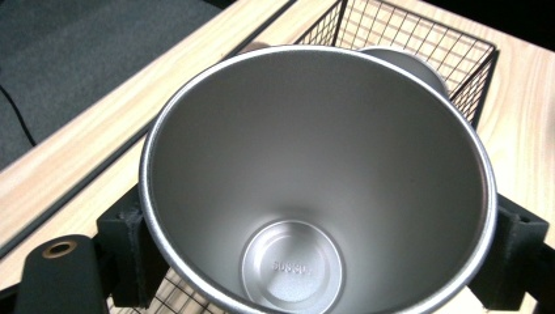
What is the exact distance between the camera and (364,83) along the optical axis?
0.09m

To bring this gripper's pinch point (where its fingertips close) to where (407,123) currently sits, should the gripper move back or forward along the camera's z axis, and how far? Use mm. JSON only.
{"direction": "back", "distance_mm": 30}

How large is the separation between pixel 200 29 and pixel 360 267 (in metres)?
0.34

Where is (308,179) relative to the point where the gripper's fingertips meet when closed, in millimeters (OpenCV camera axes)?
(4, 3, 14)

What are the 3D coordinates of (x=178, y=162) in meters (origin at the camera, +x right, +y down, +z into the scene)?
(-0.027, 0.002, 0.077)

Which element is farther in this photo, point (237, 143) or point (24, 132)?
point (24, 132)

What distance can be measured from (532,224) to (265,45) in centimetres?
32.5

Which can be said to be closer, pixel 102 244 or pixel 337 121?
pixel 102 244

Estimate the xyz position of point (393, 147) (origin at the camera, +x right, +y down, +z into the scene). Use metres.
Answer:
(0.037, -0.003, 0.091)

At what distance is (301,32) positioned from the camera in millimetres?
362

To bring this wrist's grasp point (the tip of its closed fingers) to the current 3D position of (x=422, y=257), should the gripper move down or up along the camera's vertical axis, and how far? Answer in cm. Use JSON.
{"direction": "down", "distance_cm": 1.8}

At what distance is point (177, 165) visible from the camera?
76mm

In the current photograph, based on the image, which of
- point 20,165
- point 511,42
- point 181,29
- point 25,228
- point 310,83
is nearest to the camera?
point 310,83

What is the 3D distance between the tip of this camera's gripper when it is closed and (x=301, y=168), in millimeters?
9

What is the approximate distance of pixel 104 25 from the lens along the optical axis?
1377 millimetres

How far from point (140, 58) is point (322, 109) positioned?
1.41 meters

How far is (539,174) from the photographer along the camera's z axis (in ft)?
0.89

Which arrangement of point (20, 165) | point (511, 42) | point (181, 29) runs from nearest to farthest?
point (20, 165) < point (511, 42) < point (181, 29)

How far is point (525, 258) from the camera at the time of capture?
0.210 feet

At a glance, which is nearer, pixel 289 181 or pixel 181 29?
pixel 289 181

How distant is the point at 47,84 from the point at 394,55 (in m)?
1.43

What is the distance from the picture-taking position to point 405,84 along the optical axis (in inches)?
3.15

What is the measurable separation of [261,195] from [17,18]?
1875 millimetres

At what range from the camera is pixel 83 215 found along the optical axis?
0.742 feet

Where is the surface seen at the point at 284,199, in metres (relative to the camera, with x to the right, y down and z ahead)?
(0.003, 0.020, 0.137)

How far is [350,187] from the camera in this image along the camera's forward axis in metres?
0.12

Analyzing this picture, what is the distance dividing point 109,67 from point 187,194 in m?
1.42
